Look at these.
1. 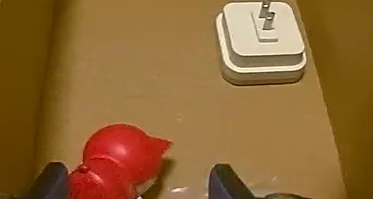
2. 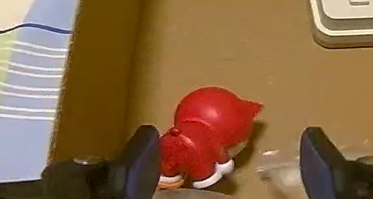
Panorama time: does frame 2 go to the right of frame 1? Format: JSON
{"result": "no"}
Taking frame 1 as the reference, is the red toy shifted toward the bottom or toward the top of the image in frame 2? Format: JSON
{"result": "toward the top"}
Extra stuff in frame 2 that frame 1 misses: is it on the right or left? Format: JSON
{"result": "left"}
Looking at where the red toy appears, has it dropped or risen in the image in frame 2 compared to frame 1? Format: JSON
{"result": "risen"}
